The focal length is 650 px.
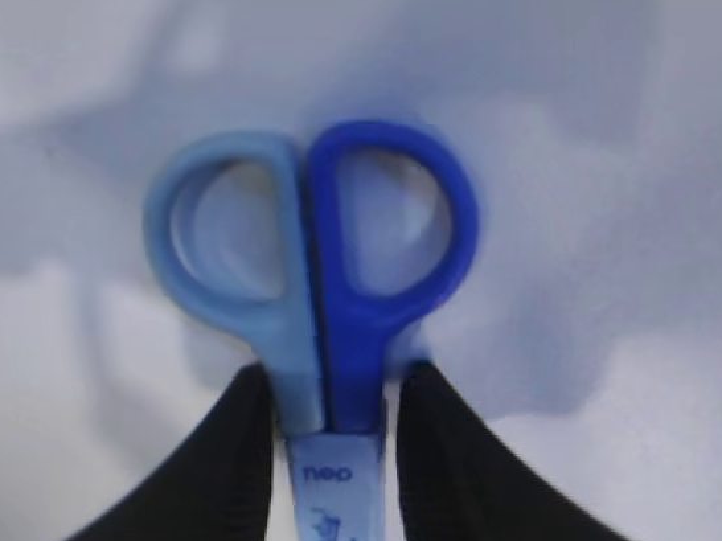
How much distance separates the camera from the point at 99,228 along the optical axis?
4.33 inches

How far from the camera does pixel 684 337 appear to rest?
0.11 m

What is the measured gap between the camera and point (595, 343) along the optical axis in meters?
0.11

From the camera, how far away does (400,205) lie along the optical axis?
0.10 meters

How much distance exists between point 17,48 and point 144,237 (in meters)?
0.03

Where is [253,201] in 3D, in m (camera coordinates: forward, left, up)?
(0.104, 0.017, 0.011)

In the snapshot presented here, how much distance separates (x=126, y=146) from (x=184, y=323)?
3.3 centimetres

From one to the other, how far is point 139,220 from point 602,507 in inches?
3.99

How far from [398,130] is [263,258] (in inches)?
1.24

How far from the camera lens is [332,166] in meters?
0.10

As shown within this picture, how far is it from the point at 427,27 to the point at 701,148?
4.4 centimetres

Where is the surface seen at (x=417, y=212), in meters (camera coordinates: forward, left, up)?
(0.104, -0.009, 0.009)

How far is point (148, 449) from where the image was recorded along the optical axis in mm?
131

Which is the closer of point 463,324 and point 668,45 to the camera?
point 668,45

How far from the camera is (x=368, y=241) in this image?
0.11m

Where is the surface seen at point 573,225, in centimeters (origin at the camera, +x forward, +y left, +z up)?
(10.4, -3.4, 0.7)

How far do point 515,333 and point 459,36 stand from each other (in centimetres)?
5.1

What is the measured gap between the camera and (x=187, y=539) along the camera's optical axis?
69mm

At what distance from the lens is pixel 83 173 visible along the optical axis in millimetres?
106

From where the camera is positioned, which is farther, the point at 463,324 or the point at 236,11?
the point at 463,324
